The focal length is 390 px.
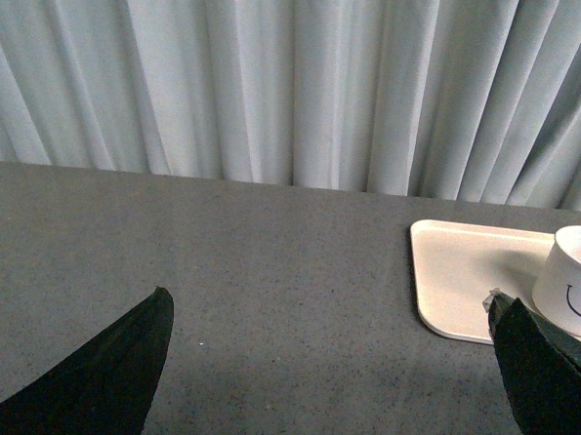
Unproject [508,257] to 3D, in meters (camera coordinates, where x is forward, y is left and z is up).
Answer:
(0.514, -0.290, -0.054)

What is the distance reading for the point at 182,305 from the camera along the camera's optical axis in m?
0.43

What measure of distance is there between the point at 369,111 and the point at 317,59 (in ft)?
0.42

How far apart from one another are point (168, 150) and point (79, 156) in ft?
0.68

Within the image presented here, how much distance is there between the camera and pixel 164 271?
0.48 meters

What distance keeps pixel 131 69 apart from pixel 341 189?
1.314 ft

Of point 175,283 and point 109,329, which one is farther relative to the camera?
point 175,283

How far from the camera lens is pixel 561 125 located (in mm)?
558

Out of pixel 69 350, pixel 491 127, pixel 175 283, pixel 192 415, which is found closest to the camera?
pixel 192 415

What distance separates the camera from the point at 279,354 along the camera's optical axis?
377 mm

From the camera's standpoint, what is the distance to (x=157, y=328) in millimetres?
90

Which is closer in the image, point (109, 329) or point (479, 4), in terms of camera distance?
point (109, 329)

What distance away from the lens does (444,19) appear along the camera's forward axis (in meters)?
0.53

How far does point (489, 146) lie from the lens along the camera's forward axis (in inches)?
23.25

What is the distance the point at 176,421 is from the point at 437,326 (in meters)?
0.27

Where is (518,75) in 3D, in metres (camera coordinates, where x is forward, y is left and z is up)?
(0.518, -0.305, 0.190)

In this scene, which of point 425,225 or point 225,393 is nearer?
point 225,393

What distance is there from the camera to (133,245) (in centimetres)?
53.4

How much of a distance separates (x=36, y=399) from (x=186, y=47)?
2.085 feet

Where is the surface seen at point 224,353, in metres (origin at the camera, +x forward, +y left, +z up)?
(0.376, 0.064, -0.132)

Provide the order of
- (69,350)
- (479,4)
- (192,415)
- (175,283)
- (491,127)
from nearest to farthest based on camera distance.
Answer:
(192,415)
(69,350)
(175,283)
(479,4)
(491,127)

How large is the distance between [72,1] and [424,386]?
0.68 m

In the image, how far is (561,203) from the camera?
661 millimetres
